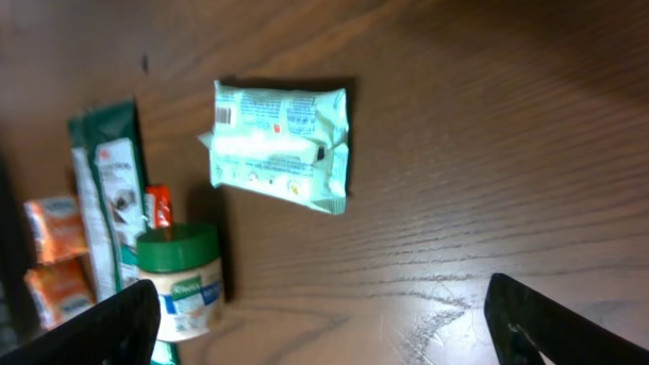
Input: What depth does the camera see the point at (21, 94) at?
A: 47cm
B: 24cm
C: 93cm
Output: A: 47cm
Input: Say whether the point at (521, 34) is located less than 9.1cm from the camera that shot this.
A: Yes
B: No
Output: B: No
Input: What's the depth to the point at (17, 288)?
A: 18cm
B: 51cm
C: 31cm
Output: B: 51cm
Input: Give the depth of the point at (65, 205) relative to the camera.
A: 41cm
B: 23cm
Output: A: 41cm
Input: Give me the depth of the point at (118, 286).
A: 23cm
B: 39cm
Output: B: 39cm
